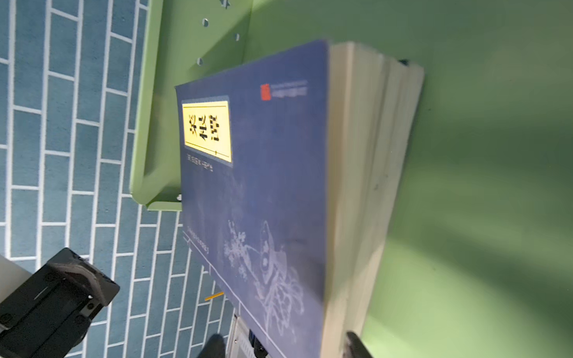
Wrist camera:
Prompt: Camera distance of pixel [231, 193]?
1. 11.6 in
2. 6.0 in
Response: 2.

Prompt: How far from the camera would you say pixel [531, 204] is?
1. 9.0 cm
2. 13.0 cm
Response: 1.

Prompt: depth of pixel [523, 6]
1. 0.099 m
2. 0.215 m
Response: 1.

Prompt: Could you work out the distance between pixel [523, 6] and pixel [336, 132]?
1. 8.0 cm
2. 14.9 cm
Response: 1.

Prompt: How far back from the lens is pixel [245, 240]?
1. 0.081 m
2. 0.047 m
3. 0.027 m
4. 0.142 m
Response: 4.

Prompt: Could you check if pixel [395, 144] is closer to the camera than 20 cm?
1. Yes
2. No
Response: 1.

